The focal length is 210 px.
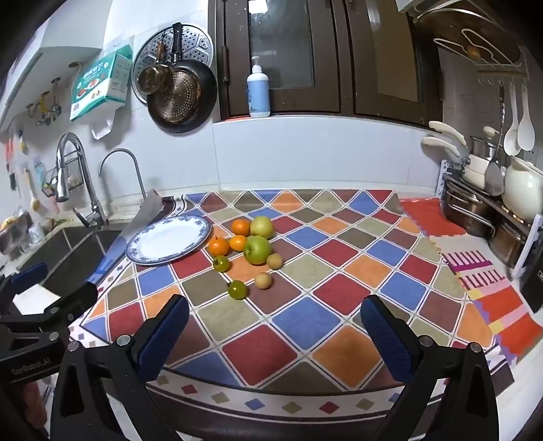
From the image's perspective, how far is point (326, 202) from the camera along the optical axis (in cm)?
56.4

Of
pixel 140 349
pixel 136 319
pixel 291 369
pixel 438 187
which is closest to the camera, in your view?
pixel 140 349

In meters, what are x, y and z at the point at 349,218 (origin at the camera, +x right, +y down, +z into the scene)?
(0.188, -0.037, 0.505)

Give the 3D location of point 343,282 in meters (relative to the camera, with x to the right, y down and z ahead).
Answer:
(0.112, 0.079, 0.320)

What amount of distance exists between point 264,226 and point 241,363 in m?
0.267

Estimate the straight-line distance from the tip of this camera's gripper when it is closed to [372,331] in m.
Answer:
0.064

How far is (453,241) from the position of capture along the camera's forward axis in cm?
38.5

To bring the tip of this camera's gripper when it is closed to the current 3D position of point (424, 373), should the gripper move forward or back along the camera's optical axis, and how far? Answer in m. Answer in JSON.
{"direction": "back", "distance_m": 0.084}

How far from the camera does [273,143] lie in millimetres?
539

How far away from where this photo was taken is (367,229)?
1.490 ft

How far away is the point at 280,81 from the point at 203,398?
725 mm

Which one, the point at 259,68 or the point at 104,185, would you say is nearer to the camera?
the point at 259,68

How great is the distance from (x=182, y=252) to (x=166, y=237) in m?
0.112

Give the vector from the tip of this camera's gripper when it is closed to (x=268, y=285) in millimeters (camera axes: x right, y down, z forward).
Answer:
(-9, 43, 183)

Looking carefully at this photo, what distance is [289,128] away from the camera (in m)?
0.513

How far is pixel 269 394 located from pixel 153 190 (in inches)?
24.37

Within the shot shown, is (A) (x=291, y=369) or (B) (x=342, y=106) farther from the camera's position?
(B) (x=342, y=106)

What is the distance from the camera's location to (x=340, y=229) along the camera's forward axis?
18.15 inches

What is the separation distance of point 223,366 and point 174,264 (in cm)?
24.0

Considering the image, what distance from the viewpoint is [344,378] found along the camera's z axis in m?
0.182

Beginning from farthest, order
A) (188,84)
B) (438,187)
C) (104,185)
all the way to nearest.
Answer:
(104,185) → (438,187) → (188,84)

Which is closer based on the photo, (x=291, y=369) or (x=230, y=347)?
(x=291, y=369)

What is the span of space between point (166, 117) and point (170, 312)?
0.584 meters

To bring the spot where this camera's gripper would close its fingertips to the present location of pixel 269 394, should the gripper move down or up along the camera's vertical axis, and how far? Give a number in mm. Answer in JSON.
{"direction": "down", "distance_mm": 133}

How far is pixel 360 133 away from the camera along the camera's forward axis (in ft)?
1.646

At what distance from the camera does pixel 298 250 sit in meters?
0.404

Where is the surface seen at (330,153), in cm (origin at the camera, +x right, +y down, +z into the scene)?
(15.5, -22.3, 54.1)
